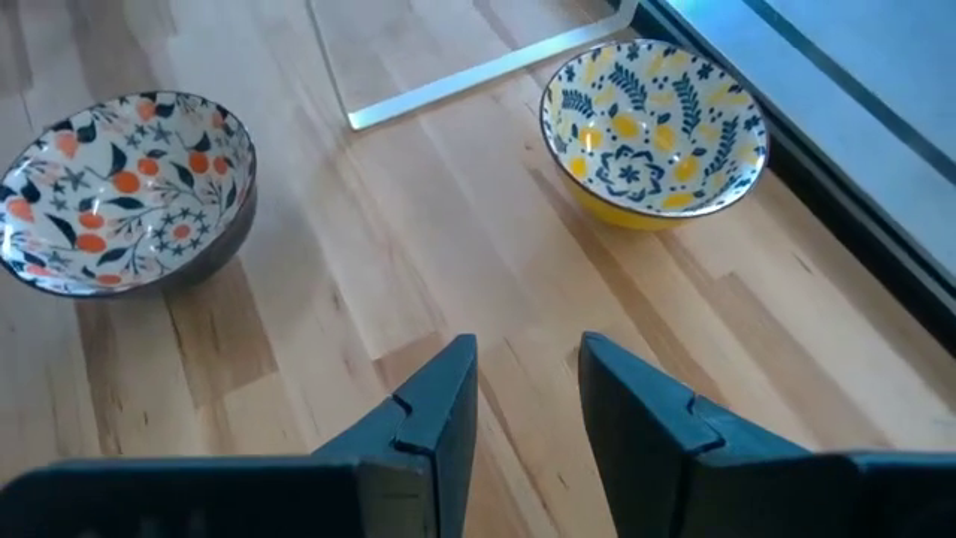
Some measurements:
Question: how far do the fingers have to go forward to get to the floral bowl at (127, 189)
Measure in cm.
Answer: Still 17.7 centimeters.

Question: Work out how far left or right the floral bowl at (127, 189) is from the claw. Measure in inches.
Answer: 8.5 inches to the left to line up with the floral bowl at (127, 189).

